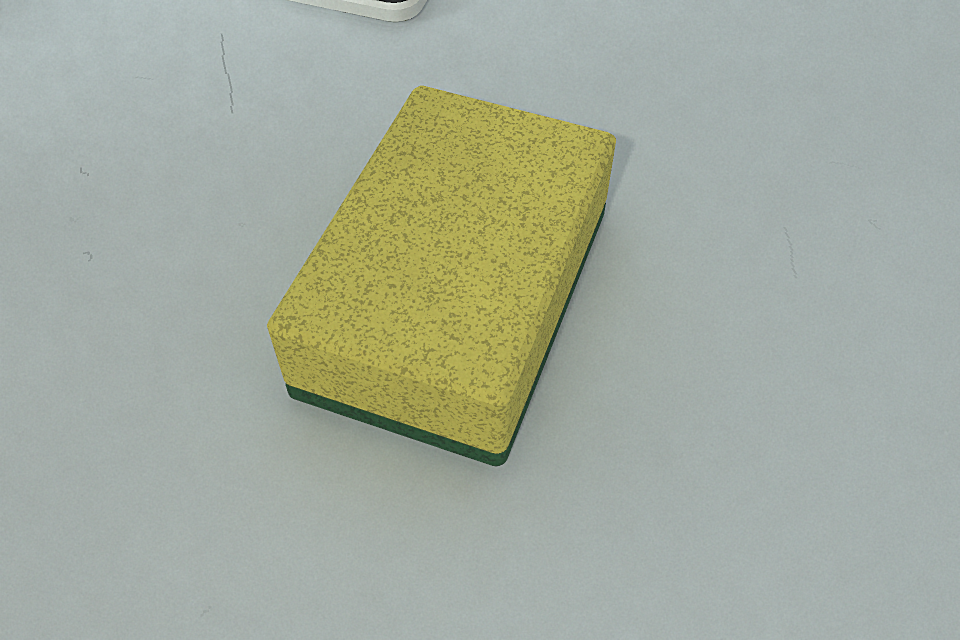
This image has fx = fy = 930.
1. Which of the surface at [592, 42] and the surface at [387, 143] is the camera farther from?
The surface at [592, 42] is the farther one.
2. Quick one: depth of the sponge at [446, 273]?
Maybe 0.232 meters.
3. How far is the surface at [592, 42] away from the sponge at [446, 273]?
Roughly 0.147 meters.
4. Check whether the distance from the camera to the surface at [403, 192] exceeds 0.2 meters. Return a boolean.
True
5. Which one is less deep in the scene, the surface at [592, 237] or the surface at [415, 433]?
The surface at [415, 433] sits closer.
